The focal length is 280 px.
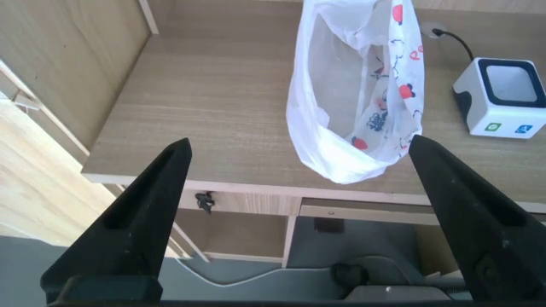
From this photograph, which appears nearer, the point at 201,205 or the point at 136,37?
the point at 201,205

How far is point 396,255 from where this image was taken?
1049 millimetres

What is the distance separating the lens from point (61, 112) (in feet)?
1.269

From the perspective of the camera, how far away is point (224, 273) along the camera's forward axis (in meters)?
1.008

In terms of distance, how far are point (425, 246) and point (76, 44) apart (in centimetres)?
113.0

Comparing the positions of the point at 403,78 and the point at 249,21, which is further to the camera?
the point at 249,21

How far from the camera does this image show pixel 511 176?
0.409 meters

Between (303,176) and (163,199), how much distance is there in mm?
315

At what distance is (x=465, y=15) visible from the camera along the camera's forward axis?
63.9cm

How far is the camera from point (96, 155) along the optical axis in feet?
1.373

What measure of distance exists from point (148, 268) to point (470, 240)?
0.100 meters

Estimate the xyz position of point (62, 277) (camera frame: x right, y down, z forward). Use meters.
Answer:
(-0.049, 0.028, 0.066)

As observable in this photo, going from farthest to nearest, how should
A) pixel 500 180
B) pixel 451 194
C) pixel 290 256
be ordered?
pixel 290 256, pixel 500 180, pixel 451 194

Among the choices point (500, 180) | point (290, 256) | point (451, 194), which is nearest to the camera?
point (451, 194)

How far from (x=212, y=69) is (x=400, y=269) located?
0.952 m

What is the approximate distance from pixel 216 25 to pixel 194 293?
33.59 inches

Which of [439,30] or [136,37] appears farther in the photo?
[439,30]

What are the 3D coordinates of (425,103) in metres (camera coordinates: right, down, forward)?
(0.267, -0.098, 0.486)

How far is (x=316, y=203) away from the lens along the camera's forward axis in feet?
1.580

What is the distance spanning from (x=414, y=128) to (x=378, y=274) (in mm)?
790

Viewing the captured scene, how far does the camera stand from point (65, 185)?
52.3 cm

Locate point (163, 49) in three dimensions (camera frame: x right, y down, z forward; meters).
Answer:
(-0.211, -0.217, 0.550)

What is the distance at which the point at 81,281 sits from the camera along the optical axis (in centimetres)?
6.3
